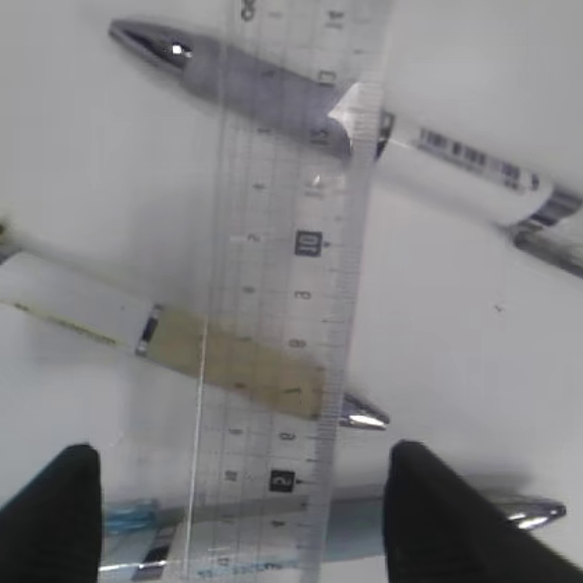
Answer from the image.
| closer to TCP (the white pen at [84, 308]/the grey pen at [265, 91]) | The white pen. |
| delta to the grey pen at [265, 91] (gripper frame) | Right by 0.4 cm, up by 6.5 cm, forward by 2.9 cm. |
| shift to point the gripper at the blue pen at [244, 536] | Right by 0.1 cm, down by 2.4 cm. |
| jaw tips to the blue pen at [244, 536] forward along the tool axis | 1.8 cm. |
